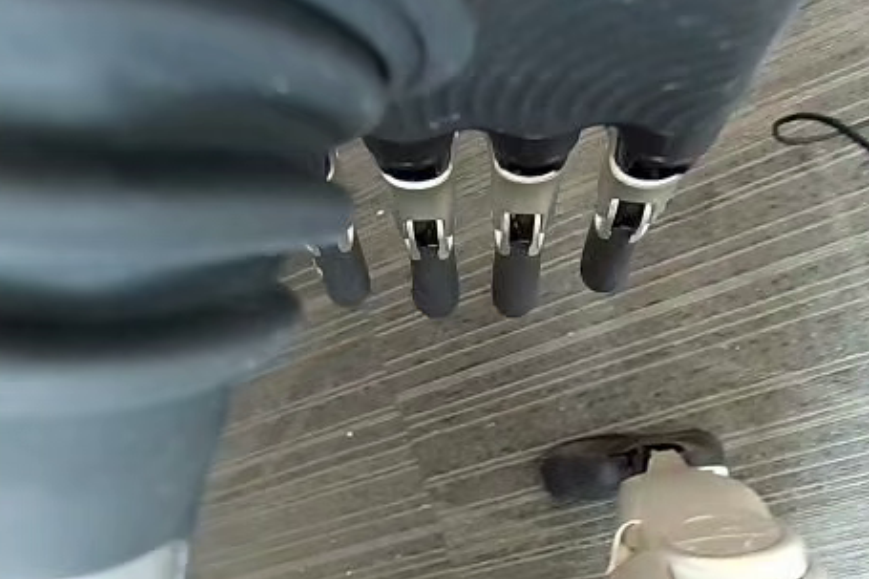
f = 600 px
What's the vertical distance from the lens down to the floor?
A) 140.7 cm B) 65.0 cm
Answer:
B
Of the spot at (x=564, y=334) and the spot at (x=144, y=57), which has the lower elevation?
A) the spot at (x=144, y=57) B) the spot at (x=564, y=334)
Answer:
B
